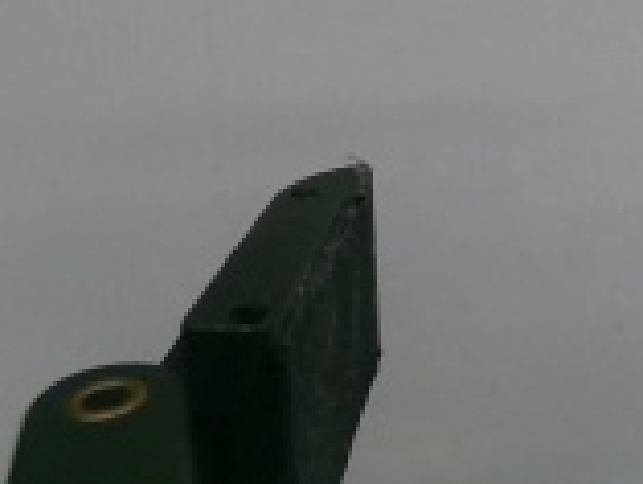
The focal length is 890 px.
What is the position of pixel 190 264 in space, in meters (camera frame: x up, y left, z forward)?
(-0.004, 0.023, 0.176)

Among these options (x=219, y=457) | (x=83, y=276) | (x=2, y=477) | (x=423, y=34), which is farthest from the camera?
(x=423, y=34)

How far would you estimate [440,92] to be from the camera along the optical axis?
0.655ft

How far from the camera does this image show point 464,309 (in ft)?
0.547

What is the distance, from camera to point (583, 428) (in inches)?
5.99

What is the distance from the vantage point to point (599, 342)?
0.529ft

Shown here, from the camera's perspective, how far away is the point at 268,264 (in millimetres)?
84

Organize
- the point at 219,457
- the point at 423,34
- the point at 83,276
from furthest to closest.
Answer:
the point at 423,34 → the point at 83,276 → the point at 219,457

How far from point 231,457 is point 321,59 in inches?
5.67

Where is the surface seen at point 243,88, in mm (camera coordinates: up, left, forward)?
(34, 16, 202)

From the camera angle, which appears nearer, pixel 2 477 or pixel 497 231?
pixel 2 477

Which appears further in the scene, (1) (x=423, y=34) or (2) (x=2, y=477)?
(1) (x=423, y=34)

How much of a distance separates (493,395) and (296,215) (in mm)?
78

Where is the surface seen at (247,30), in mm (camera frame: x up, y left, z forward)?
(50, 16, 214)

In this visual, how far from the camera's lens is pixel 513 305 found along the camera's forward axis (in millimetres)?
167

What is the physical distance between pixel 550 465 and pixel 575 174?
65 millimetres

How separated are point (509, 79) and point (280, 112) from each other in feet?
0.173

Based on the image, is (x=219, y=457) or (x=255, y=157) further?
(x=255, y=157)

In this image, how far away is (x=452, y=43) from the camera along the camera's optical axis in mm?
209

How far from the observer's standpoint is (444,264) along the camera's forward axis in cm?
17.3

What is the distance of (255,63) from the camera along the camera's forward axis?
0.207 meters

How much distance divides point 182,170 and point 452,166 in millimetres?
55
